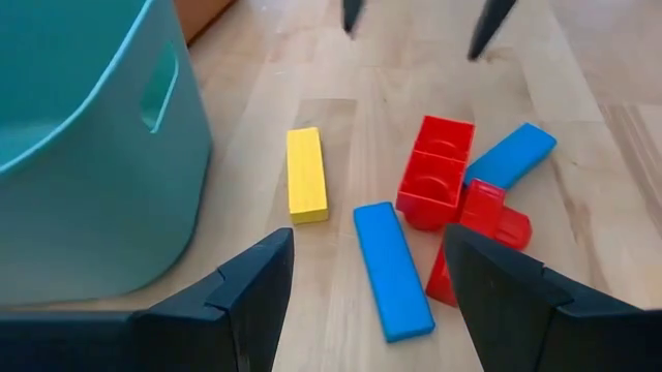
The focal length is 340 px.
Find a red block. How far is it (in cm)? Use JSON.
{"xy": [430, 185], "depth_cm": 18.6}
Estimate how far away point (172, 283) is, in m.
0.20
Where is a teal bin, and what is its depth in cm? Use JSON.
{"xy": [107, 140], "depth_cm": 13.1}
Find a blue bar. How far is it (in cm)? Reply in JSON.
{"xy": [405, 315], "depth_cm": 16.5}
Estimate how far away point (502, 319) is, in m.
0.07
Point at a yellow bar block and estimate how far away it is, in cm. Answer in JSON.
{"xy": [306, 186], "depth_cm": 21.6}
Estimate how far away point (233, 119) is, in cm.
27.7
